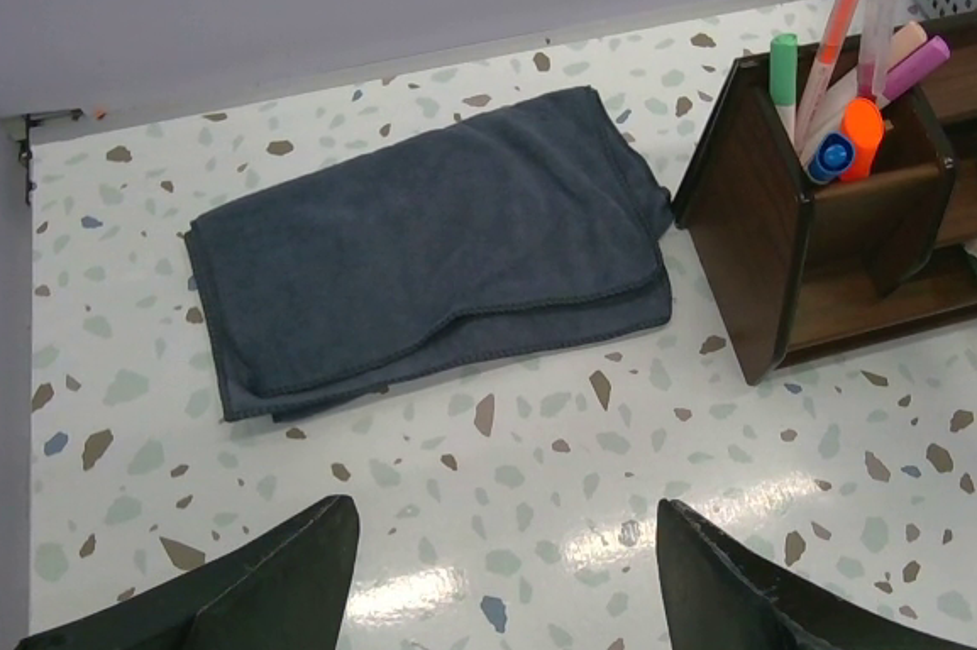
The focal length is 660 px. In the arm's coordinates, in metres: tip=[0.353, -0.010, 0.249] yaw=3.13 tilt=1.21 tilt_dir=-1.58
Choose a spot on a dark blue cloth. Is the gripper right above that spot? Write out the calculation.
Dark blue cloth: pixel (493, 236)
Spot straight below the gripper: (529, 599)
Gap right in the image ≈ -0.024 m
Gap up in the image ≈ 0.230 m
Image right, in the arm's axes = (cos(yaw), sin(yaw)) = (cos(3.13), sin(3.13)) = (-1.000, 0.012)
Image up, in the arm's axes = (-sin(yaw), cos(yaw)) = (-0.012, -1.000)
Move = gap right · image right + gap up · image up = -0.024 · (-1.000, 0.012) + 0.230 · (-0.012, -1.000) = (0.021, -0.230) m
Goal = tip + move = (0.353, -0.010) + (0.021, -0.230) = (0.374, -0.240) m
Distance to move = √(0.021² + (-0.230)²) = 0.231 m
Lined up (within 0.02 m)? 0.231 ≥ 0.02, so no
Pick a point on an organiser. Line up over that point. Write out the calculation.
Organiser: pixel (818, 271)
Spot straight below the gripper: (529, 599)
Gap right in the image ≈ 0.173 m
Gap up in the image ≈ 0.182 m
Image right, in the arm's axes = (cos(yaw), sin(yaw)) = (cos(3.13), sin(3.13)) = (-1.000, 0.012)
Image up, in the arm's axes = (-sin(yaw), cos(yaw)) = (-0.012, -1.000)
Move = gap right · image right + gap up · image up = 0.173 · (-1.000, 0.012) + 0.182 · (-0.012, -1.000) = (-0.175, -0.180) m
Goal = tip + move = (0.353, -0.010) + (-0.175, -0.180) = (0.178, -0.190) m
Distance to move = √((-0.175)² + (-0.180)²) = 0.251 m
Lined up before moving (within 0.02 m)? 0.251 ≥ 0.02, so no
